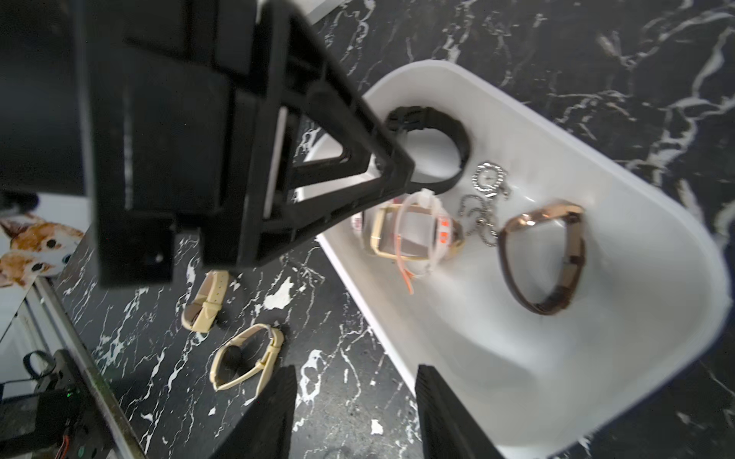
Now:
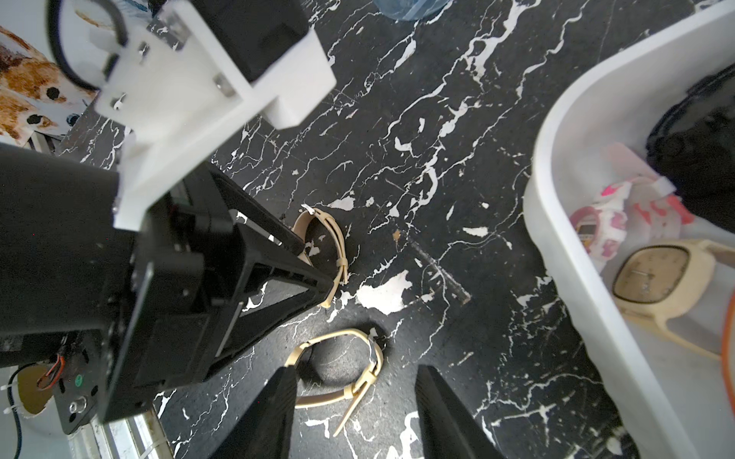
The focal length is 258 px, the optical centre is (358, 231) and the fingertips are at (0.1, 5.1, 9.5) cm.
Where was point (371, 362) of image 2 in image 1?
[271, 338]
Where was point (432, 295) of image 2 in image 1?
[304, 285]
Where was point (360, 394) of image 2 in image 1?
[266, 362]
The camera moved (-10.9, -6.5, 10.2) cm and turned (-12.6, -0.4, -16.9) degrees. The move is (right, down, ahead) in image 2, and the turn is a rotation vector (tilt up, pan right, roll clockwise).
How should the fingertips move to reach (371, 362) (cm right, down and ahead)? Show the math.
Match in image 1: (271, 338)
Lens distortion: small
Without the rotation = (271, 338) rotated by (12.6, 0.4, 16.9) degrees = (260, 249)
Disparity in y = 249 - 362 = -113 px
Pixels from centre = 249 - 231 = 18 px
Depth = (focal length · move down - pixels from centre · move ahead) / disparity = (258 · (-6.5) - 18 · 10.2) / (-113) = (-1677 - 183.6) / (-113) = -1860.6 / (-113) = 16.5 cm
Right of the camera ≈ 0.9 cm
Down from the camera ≈ 7.8 cm
Offset = (right, down, depth) - fingertips = (0.9, 7.8, 16.5) - (0.1, 5.1, 9.5) = (0.8, 2.7, 7.0) cm
Would the fingertips close on that exact spot? no
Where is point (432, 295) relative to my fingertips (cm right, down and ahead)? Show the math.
Match in image 1: (304, 285)
Lens distortion: small
Without the rotation = (304, 285) rotated by (12.6, 0.4, 16.9) degrees = (302, 211)
Disparity in x = 302 - 432 = -130 px
Pixels from centre = 302 - 358 = -56 px
Depth = (focal length · move right - pixels from centre · move ahead) / disparity = (258 · (-10.9) - (-56) · 10.2) / (-130) = (-2812.2 - (-571.2)) / (-130) = -2241 / (-130) = 17.2 cm
Right of the camera ≈ 5.0 cm
Down from the camera ≈ 4.0 cm
Offset = (right, down, depth) - fingertips = (5.0, 4.0, 17.2) - (0.1, 5.1, 9.5) = (4.9, -1.1, 7.7) cm
Would the fingertips close on that exact spot? no
